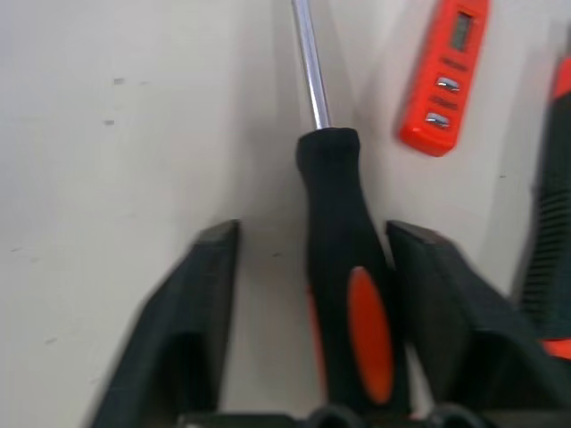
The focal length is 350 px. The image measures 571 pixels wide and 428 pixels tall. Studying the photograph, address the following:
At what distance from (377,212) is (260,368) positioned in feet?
0.184

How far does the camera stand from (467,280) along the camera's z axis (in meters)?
0.069

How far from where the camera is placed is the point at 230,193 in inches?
4.09

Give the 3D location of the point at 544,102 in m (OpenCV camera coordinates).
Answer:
(0.091, -0.040, 0.122)

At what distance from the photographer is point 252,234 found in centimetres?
10.2

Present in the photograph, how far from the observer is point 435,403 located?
0.074 meters

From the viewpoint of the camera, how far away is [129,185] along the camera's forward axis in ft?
0.334

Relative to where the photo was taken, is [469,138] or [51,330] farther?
[469,138]

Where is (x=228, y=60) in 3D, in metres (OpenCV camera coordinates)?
(-0.018, -0.049, 0.111)

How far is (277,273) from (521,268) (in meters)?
0.078

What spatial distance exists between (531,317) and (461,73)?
79 millimetres

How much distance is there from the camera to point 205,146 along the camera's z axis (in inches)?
4.17

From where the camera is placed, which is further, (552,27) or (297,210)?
(552,27)

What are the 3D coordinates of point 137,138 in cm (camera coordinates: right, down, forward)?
(-4.4, -2.3, 10.4)

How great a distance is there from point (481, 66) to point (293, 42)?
66 mm

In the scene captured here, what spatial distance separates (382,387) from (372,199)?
54 millimetres

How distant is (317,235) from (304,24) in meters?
0.072

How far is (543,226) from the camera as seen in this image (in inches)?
4.43

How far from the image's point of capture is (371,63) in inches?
4.54

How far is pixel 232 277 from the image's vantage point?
9.4 cm
